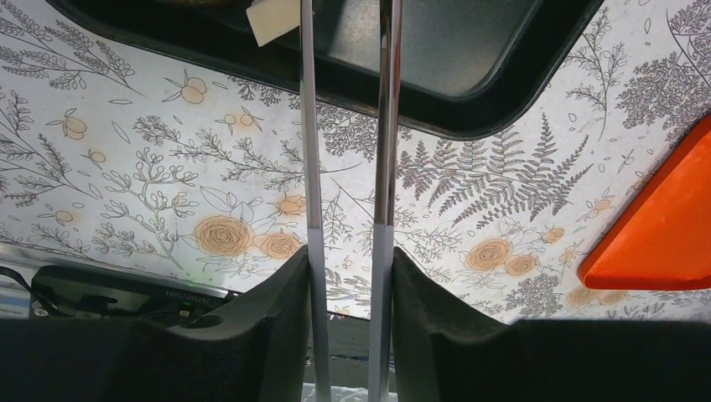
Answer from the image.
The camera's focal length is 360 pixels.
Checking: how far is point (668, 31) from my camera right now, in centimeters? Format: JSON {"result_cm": 20.7}
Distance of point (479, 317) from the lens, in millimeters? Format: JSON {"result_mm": 78}
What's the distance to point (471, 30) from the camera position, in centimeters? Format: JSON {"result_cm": 19.0}
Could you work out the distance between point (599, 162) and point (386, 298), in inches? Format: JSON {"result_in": 9.0}
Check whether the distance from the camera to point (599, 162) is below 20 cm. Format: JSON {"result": false}
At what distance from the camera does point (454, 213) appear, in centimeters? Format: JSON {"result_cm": 27.3}
